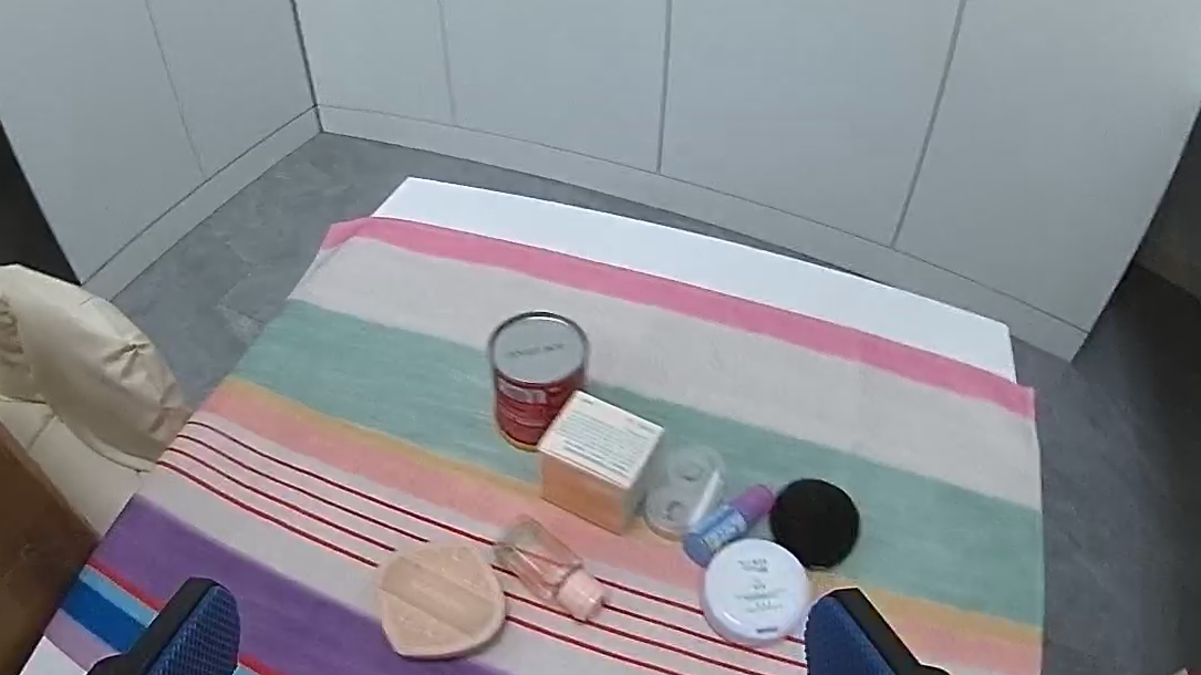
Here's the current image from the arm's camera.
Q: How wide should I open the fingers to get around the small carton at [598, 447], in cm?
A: 5.5
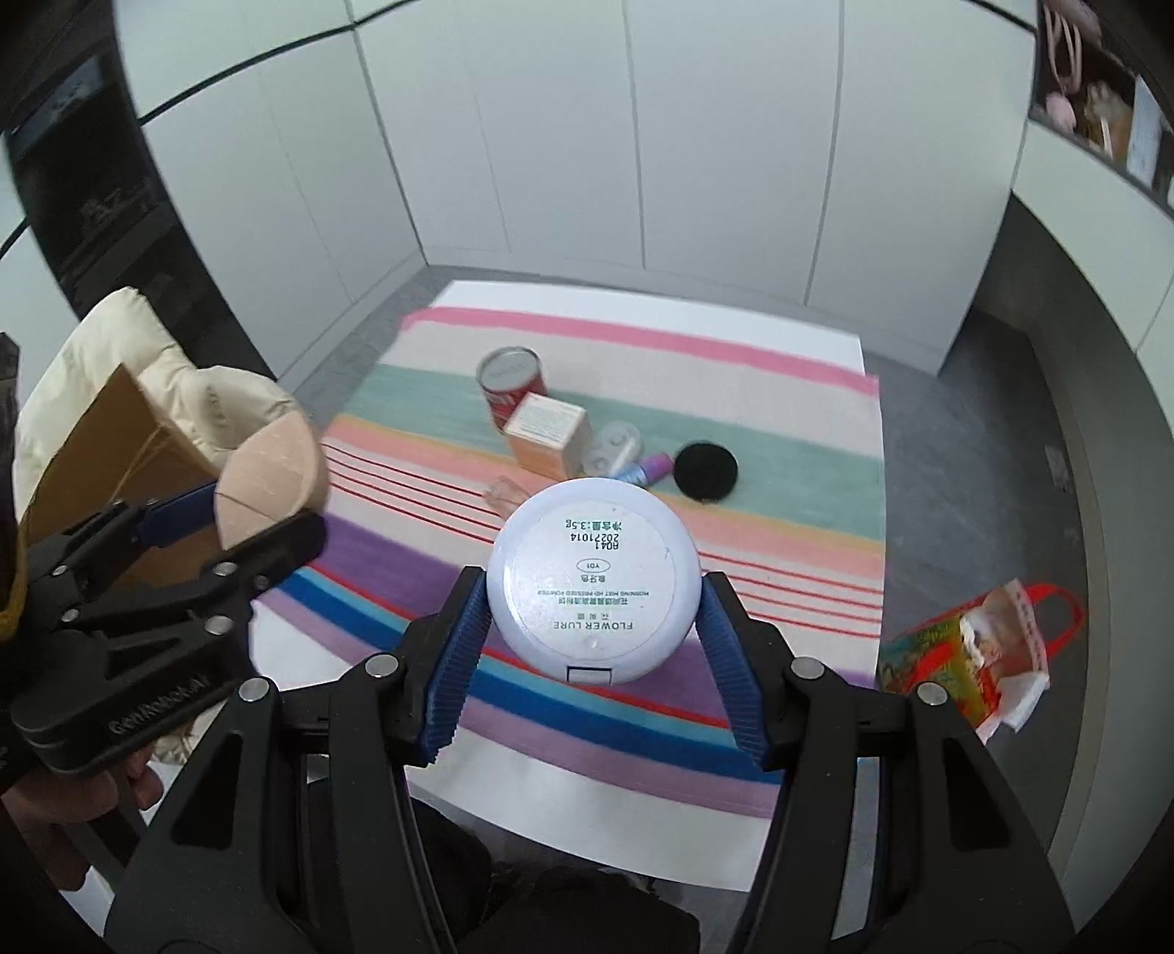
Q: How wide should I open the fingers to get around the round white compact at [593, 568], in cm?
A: 5.4
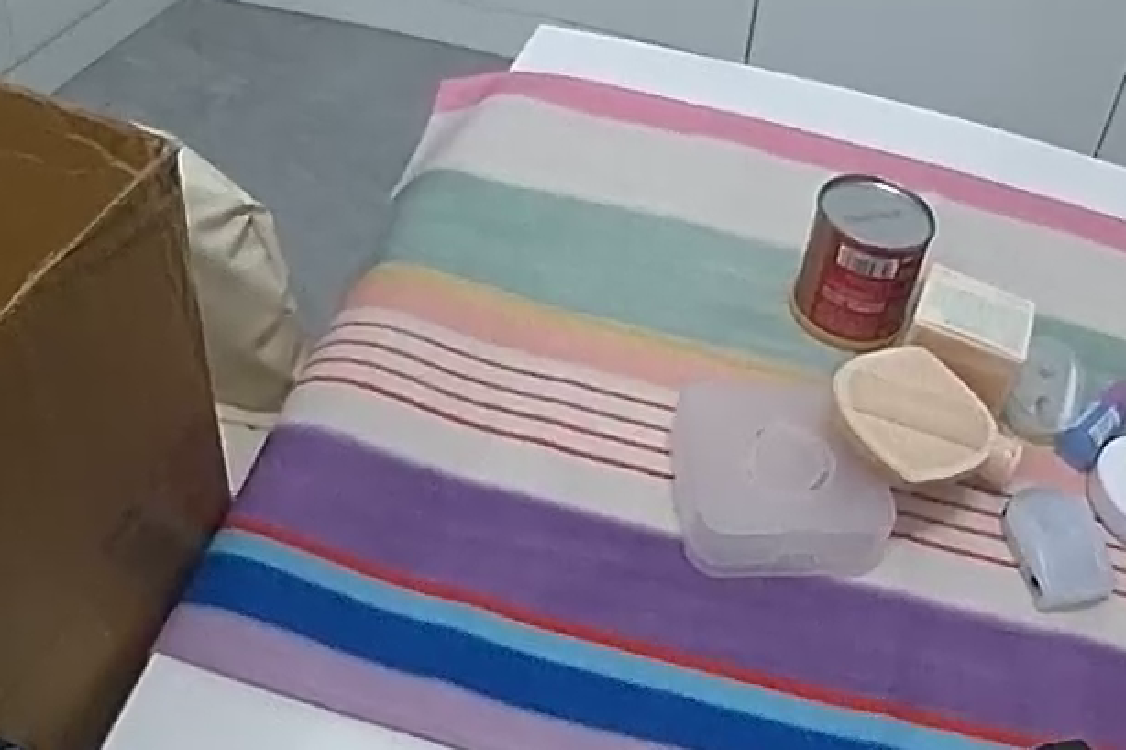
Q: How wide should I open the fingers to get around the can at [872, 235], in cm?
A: 5.3
